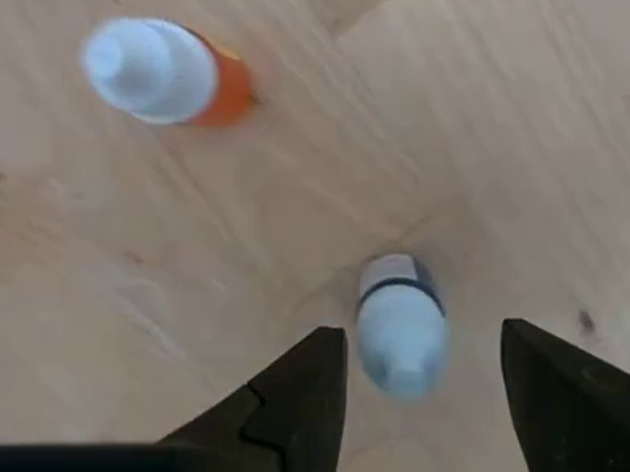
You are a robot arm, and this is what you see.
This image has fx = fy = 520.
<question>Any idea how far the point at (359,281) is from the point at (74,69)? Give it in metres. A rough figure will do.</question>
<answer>0.09 m</answer>
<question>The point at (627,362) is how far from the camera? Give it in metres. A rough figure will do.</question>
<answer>0.13 m</answer>
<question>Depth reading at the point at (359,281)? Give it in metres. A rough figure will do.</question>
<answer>0.13 m</answer>
